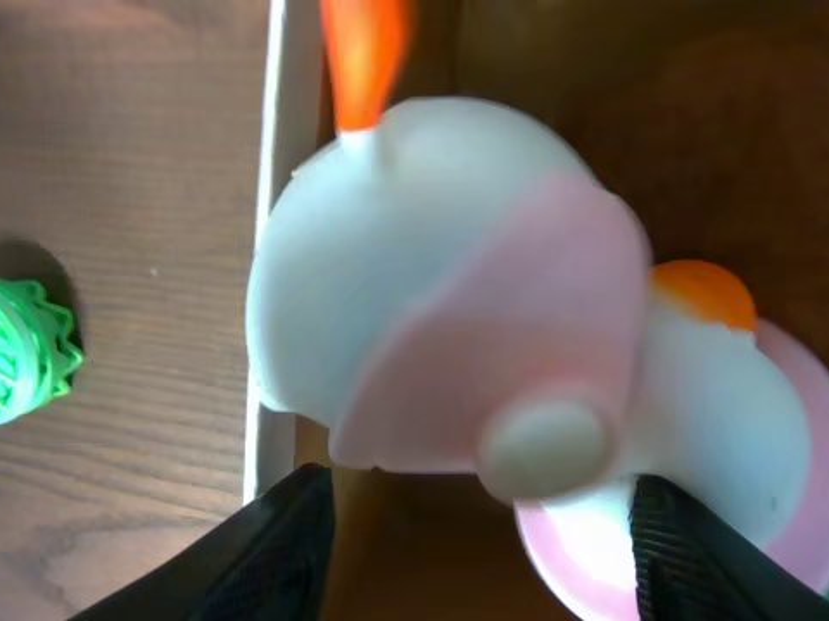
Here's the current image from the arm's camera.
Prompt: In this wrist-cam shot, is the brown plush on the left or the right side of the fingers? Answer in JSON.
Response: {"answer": "right"}

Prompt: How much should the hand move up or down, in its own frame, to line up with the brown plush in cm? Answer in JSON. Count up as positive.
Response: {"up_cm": 4.2}

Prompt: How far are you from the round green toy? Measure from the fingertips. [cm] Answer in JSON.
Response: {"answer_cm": 18.8}

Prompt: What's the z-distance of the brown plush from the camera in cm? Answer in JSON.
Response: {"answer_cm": 14.9}

